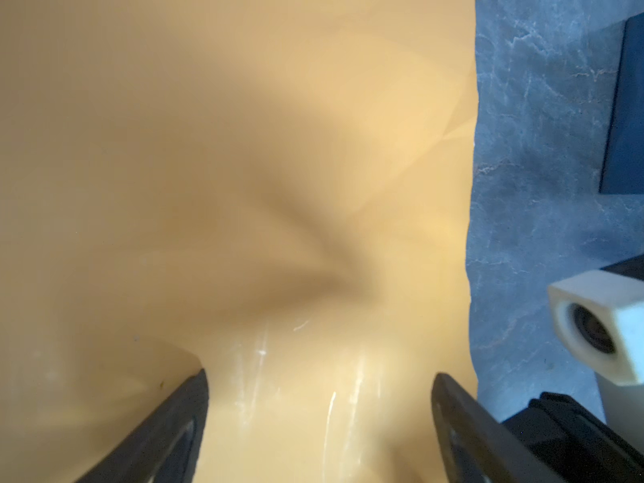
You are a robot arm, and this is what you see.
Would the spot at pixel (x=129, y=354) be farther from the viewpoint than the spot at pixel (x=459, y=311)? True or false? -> False
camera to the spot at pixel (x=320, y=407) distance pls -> 126 mm or so.
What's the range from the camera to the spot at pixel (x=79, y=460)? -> It's 83 mm away.
